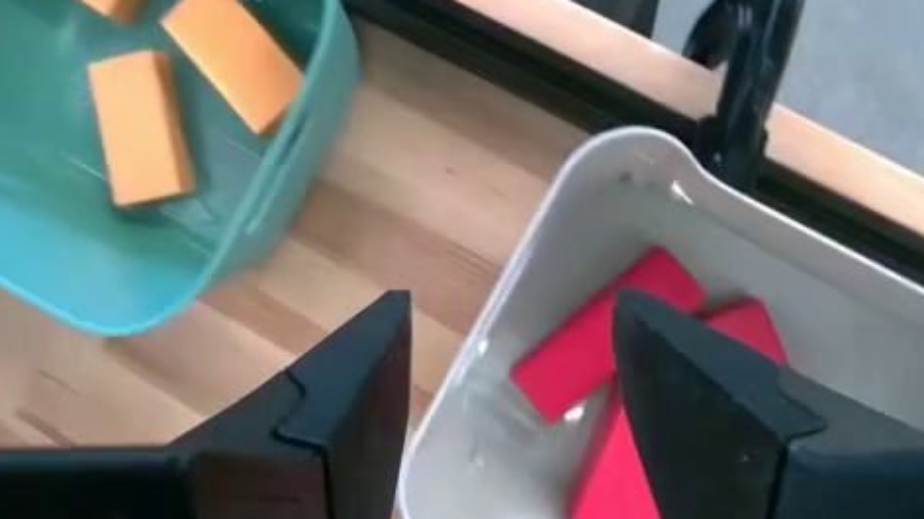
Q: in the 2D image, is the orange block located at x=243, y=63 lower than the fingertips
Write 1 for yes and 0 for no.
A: 0
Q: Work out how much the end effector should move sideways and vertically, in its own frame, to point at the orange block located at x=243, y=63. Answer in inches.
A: left: 3.7 inches / up: 0.9 inches
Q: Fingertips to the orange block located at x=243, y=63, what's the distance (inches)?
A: 7.0 inches
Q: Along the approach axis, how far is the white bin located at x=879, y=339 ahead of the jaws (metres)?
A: 0.112 metres
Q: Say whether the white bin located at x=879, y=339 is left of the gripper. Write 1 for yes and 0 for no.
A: 0
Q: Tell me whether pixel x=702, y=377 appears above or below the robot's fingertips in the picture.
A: below
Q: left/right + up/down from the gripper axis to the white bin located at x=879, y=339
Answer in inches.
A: right: 5.9 inches / down: 3.0 inches
